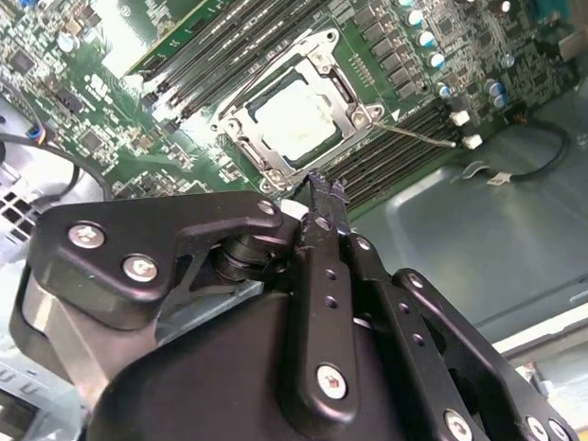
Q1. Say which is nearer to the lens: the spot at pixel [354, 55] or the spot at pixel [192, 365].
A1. The spot at pixel [192, 365] is nearer the lens.

